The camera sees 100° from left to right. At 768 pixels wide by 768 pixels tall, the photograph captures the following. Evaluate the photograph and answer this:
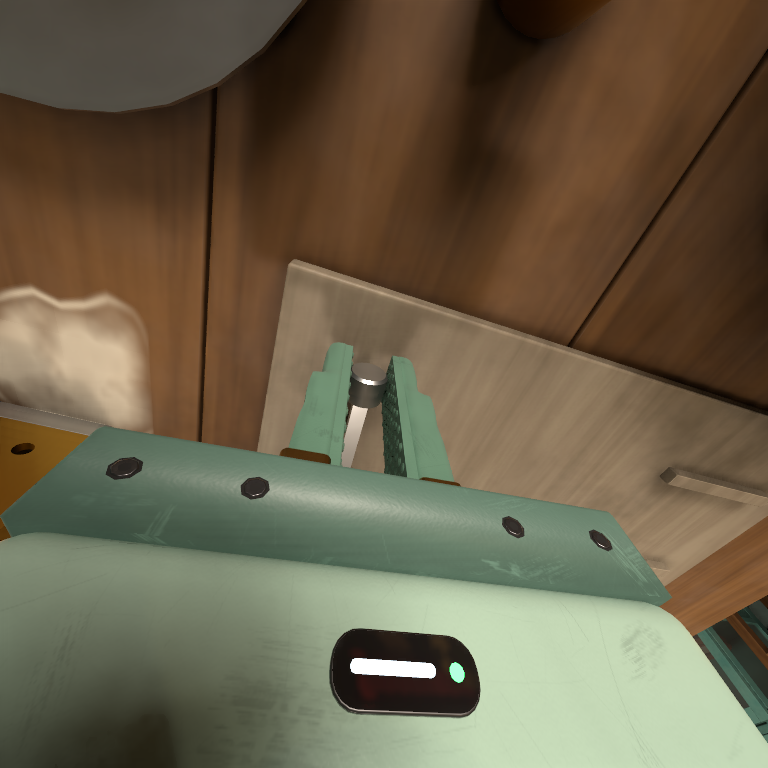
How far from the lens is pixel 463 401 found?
191 mm

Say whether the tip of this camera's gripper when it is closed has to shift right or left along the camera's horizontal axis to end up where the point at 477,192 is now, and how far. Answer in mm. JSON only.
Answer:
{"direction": "right", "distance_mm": 50}

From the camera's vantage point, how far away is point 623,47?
12.2 cm

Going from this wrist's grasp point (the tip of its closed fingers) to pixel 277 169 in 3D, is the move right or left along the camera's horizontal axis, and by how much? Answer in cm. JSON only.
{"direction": "left", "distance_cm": 3.8}

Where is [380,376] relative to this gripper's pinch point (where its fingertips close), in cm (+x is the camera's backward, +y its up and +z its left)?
(1.0, -0.4, -0.6)

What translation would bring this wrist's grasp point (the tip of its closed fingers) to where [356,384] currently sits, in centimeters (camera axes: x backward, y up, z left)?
(1.4, -0.8, 0.4)

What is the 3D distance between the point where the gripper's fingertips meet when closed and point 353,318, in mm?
28

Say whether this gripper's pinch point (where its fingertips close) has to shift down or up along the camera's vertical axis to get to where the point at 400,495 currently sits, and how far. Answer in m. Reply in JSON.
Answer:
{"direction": "down", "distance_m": 0.029}

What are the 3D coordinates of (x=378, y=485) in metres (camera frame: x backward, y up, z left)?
(-0.064, -0.020, 0.001)

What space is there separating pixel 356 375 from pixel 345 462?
0.054m

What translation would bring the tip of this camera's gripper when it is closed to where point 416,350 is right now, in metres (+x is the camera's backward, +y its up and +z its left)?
(-0.020, 0.011, -0.025)

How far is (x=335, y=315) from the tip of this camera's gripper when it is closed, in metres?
0.033

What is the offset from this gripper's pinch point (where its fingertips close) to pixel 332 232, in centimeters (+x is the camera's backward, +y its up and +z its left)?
(0.1, 6.4, 1.7)

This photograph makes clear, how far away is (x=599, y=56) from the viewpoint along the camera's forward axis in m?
0.123

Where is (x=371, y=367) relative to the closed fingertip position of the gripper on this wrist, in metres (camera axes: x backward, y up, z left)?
(0.005, 0.000, -0.002)

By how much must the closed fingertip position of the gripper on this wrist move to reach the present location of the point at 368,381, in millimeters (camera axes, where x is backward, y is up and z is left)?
(15, -6, -1)

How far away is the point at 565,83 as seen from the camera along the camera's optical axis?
12.7 cm

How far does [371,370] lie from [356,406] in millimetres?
18

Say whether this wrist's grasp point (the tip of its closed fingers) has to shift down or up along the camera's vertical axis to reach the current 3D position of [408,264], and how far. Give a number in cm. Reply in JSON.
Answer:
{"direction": "up", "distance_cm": 5.2}
